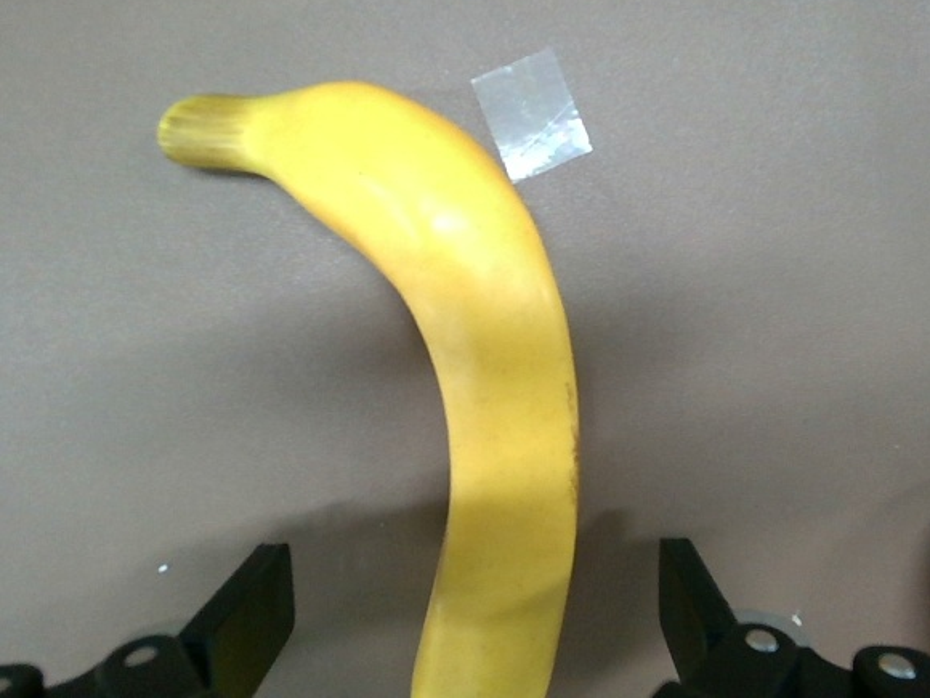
Q: Where do I need to move, side to side and up and down, to be pointing at the banana @ x=379, y=167, in mm? Leave out the unit. Positive means left and down.
A: (20, -98)
Q: I'd like the distance from the camera to the banana @ x=379, y=167. (Unit: mm) Leave out the unit.
A: 135
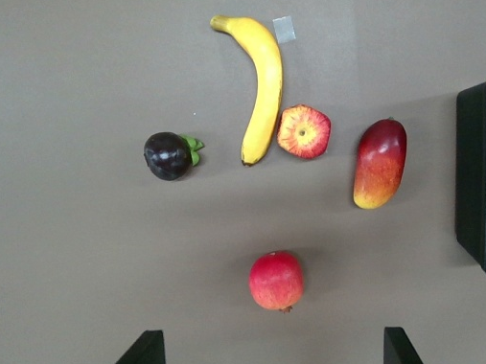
Q: Where do I need to move, side to side and up and down, to be pointing at the apple @ x=304, y=129, in mm? Leave out the unit. Use signs: + is left and down.
A: (-15, -118)
Q: I'd like the distance from the camera to the apple @ x=304, y=129. (Unit: mm) Leave out the unit.
A: 455
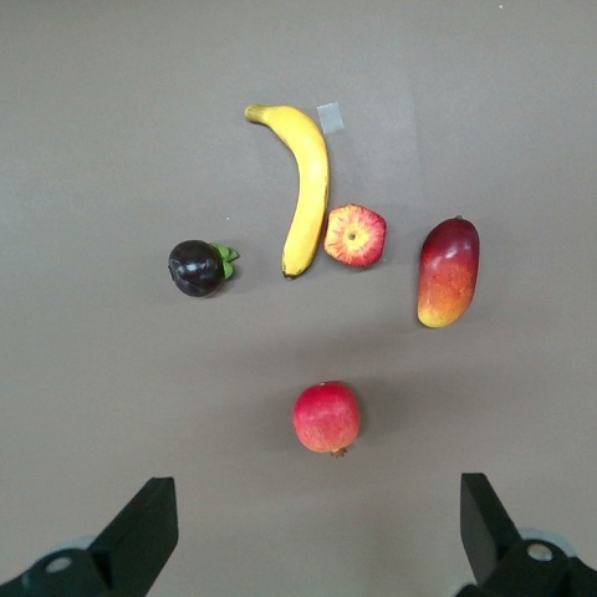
Q: Where do I need to move, side to side and up and down, to be pointing at the banana @ x=294, y=127, in mm? Leave out the unit. Use signs: + is left and down.
A: (51, -217)
Q: I'd like the distance from the camera to the banana @ x=294, y=127. (Unit: mm) Leave out the unit.
A: 506
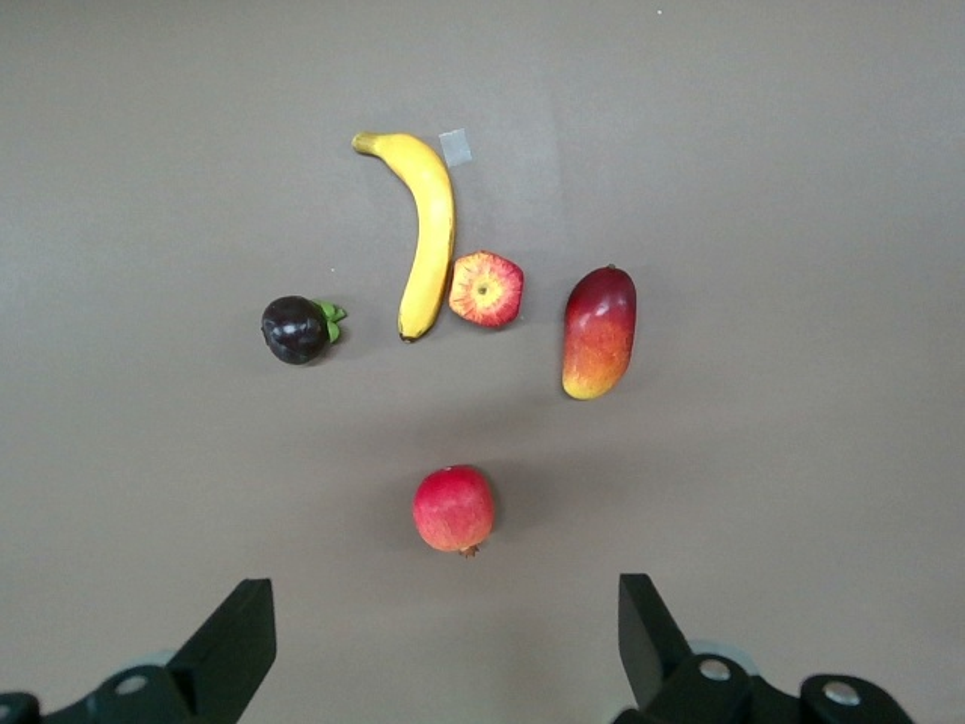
Q: Where do I need to move, side to side and up and down, to be pointing at the banana @ x=413, y=162, in mm? Leave out the unit. Use signs: + is left and down.
A: (54, -211)
Q: I'd like the distance from the camera to the banana @ x=413, y=162. (Unit: mm) Leave out the unit.
A: 508
